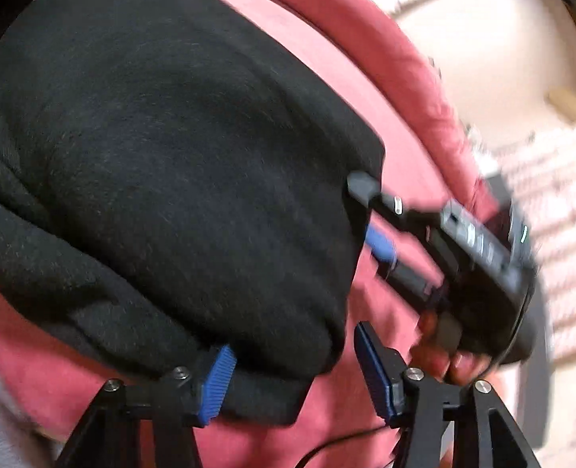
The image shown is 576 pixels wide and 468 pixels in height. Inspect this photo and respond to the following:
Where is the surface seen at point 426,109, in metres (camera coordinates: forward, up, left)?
(0.669, 0.442, -0.465)

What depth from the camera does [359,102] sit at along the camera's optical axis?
47.3 centimetres

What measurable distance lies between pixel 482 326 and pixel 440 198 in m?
0.850

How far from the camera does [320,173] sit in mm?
158

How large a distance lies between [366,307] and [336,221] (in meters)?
0.133

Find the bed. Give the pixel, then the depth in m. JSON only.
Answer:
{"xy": [379, 81], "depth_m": 0.634}

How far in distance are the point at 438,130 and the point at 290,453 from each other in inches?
38.94

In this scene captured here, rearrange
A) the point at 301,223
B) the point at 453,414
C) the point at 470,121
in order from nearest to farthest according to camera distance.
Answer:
the point at 453,414
the point at 301,223
the point at 470,121

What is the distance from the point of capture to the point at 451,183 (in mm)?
920

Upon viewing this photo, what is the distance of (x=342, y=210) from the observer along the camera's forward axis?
0.171 meters

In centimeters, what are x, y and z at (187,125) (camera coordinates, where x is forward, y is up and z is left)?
(10.3, 5.2, 4.7)

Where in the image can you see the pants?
[171, 189]

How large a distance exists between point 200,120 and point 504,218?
226 mm

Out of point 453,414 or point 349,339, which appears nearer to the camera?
point 453,414

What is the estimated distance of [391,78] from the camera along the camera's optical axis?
23.95 inches

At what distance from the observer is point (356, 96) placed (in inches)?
18.67

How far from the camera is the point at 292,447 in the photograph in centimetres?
14.0

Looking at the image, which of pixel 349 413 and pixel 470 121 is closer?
pixel 349 413

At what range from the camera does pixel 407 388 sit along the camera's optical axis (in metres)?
0.064
